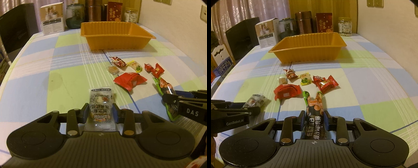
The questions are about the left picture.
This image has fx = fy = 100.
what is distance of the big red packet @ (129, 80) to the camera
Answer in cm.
The big red packet @ (129, 80) sits about 19.3 cm away.

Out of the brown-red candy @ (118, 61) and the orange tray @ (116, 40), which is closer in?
Pretty sure it's the brown-red candy.

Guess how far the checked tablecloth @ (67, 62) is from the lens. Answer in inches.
I'd estimate 10.7 in.

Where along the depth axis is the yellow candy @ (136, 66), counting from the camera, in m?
It's 0.245 m away.

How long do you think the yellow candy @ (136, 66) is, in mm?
Maybe 43 mm.

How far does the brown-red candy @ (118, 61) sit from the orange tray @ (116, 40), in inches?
I'd say 3.6 in.

